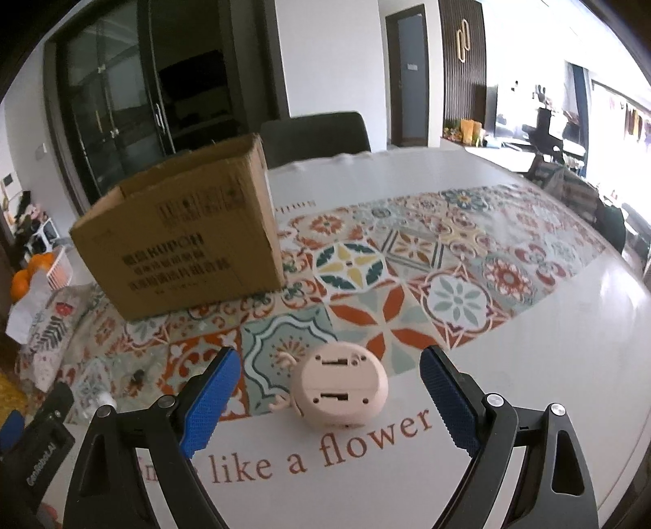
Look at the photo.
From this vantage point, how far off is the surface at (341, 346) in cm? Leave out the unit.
18.2
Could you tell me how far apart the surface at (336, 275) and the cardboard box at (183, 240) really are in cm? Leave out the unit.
17.0
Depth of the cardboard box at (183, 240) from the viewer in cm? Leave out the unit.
20.5
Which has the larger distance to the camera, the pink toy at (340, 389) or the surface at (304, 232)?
surface at (304, 232)
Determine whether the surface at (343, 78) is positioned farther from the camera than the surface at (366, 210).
Yes
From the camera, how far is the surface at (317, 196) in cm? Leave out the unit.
44.8
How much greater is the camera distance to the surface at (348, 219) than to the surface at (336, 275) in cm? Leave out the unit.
8.7
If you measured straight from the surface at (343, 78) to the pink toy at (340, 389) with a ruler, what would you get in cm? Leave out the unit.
153.2
